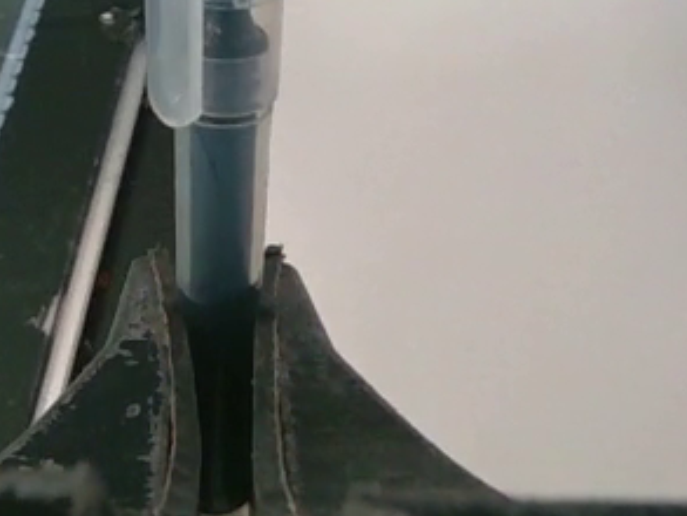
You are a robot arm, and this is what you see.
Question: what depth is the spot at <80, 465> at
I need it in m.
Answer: 0.078

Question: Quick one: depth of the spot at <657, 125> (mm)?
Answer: 432

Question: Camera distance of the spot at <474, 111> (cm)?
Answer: 45.0

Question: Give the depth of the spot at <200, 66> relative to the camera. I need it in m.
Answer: 0.096

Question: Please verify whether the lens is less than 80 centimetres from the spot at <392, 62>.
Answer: Yes.

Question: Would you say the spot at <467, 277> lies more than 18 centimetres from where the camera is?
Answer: Yes.

